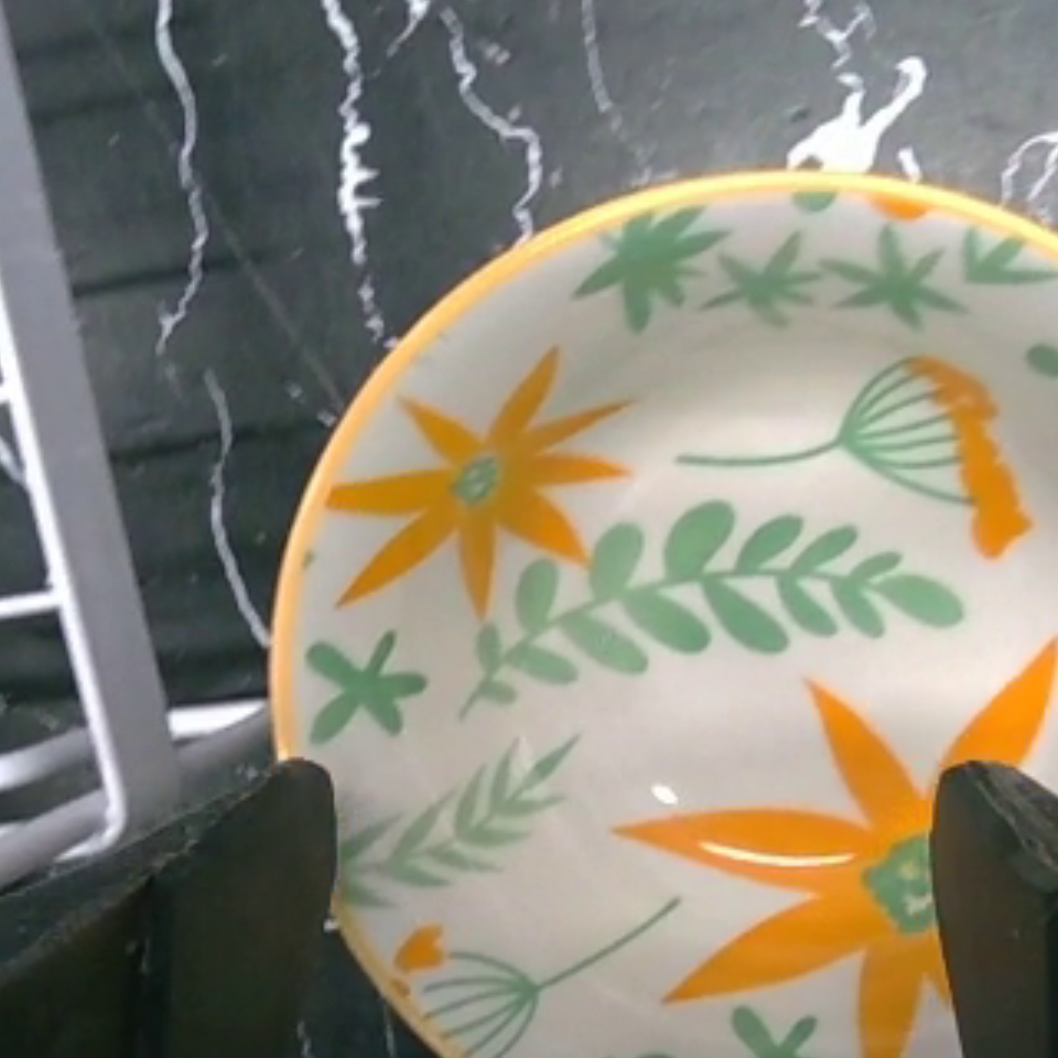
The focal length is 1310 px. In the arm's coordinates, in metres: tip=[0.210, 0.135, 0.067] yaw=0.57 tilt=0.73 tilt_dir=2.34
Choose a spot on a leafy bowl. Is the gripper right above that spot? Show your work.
Leafy bowl: at (801, 666)
Where the gripper would land: (686, 711)
Error right in the picture: about 0.017 m
Error up in the picture: about 0.007 m
Picture right, in the arm's axes = (cos(yaw), sin(yaw)) = (cos(0.57), sin(0.57)) = (0.842, 0.540)
Picture up, in the arm's axes = (-sin(yaw), cos(yaw)) = (-0.540, 0.842)
Move = error right * picture right + error up * picture up = 0.017 * (0.842, 0.540) + 0.007 * (-0.540, 0.842) = (0.011, 0.015) m
Target = tip + move = (0.210, 0.135) + (0.011, 0.015) = (0.221, 0.150) m
Length of the move = sqrt(0.011^2 + 0.015^2) = 0.019 m
Lined up (within 0.02 m)? 0.019 < 0.02, so yes
